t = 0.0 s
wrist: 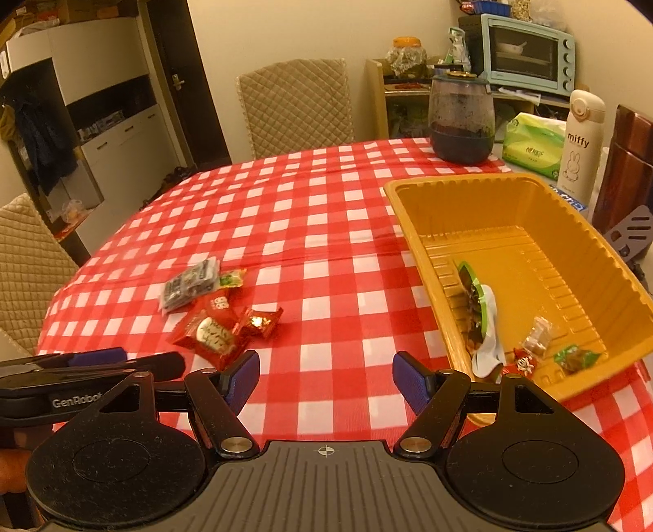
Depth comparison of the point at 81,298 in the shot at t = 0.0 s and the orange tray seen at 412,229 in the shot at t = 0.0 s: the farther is the point at 81,298 in the shot at t = 0.0 s.
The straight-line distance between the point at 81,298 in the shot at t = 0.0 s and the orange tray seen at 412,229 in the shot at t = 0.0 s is 0.498 m.
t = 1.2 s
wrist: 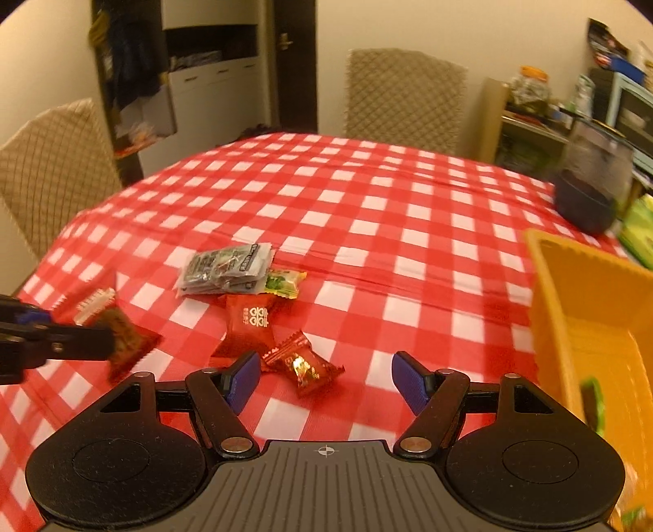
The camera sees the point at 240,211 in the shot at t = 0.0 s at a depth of 0.475 m.
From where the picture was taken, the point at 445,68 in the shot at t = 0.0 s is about 0.835 m away.
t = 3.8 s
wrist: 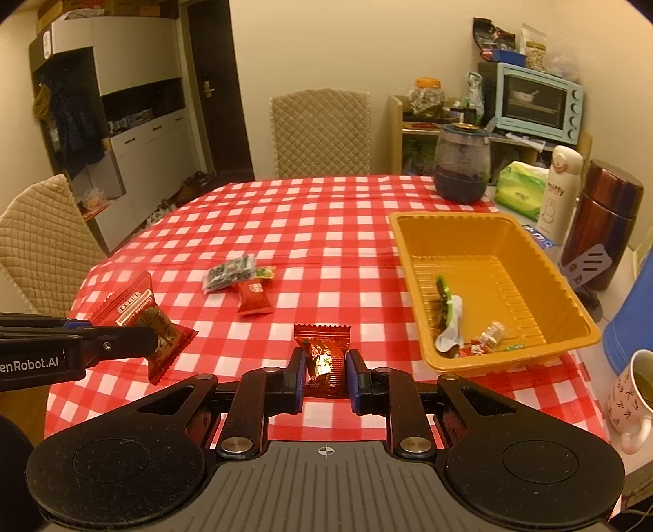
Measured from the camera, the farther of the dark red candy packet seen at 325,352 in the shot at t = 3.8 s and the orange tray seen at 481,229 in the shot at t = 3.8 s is the orange tray.
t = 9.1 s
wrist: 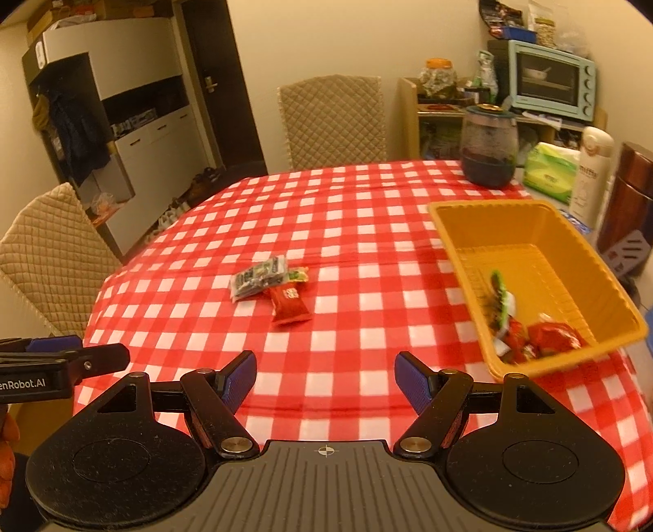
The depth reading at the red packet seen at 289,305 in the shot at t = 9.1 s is 0.364 m.
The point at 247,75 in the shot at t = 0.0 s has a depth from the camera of 0.953 m.
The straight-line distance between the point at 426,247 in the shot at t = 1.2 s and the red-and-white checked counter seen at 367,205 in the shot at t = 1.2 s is 0.097 m.
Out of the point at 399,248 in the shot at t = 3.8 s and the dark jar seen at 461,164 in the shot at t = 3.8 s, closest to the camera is the point at 399,248 in the shot at t = 3.8 s.
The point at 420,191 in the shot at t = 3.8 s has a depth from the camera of 0.655 m.
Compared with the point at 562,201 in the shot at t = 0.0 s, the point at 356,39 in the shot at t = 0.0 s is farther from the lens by 0.730 m.
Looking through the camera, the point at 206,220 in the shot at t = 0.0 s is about 0.478 m away.
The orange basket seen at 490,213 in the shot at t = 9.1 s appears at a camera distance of 0.385 m.
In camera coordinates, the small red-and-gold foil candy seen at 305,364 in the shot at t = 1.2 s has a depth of 0.182 m.
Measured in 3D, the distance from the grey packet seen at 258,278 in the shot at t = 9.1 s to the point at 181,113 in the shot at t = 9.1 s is 2.926 m.
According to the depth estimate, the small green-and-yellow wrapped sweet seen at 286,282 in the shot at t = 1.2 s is 0.236 m from the camera.
